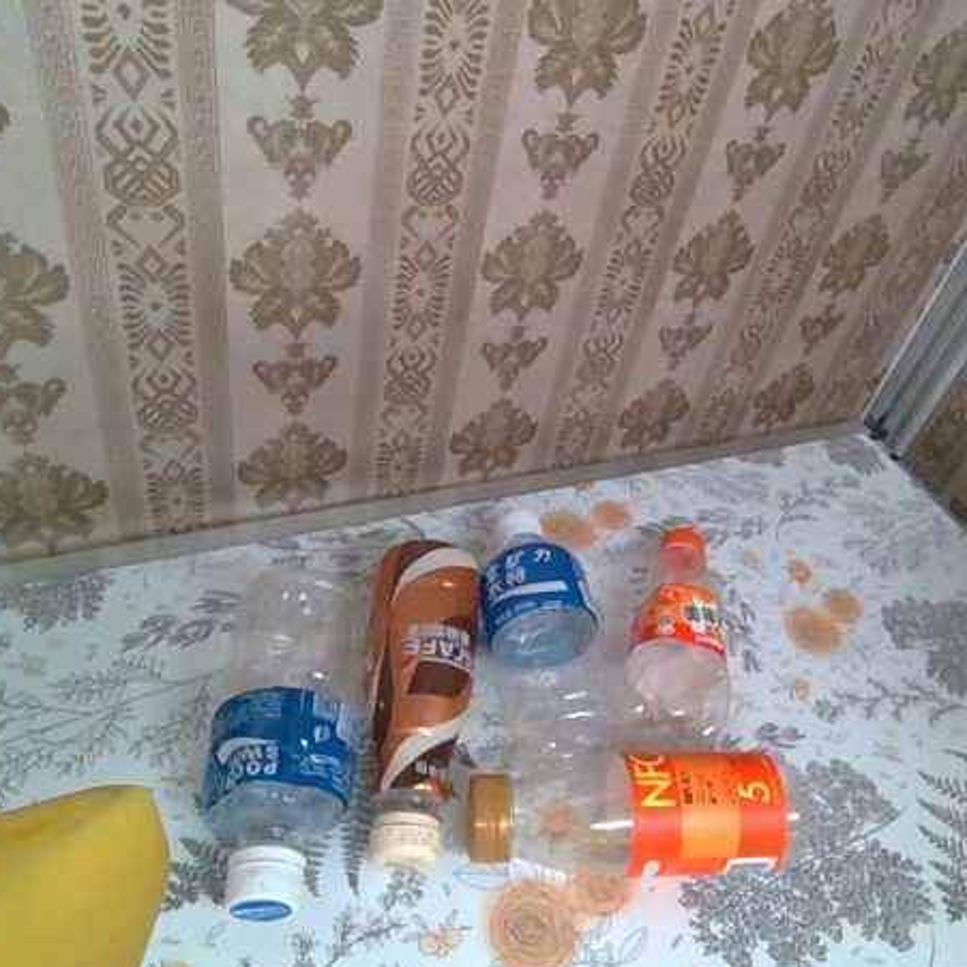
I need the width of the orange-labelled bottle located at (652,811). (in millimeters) ~54 mm
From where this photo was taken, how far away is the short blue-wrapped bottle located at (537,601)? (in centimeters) ~45.0 cm
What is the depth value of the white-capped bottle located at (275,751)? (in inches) ~13.9 in
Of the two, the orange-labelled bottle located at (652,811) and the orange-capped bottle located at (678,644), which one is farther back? The orange-capped bottle
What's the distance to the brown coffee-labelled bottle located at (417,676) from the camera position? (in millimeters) ~410 mm
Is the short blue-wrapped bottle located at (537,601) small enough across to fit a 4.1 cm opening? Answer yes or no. No
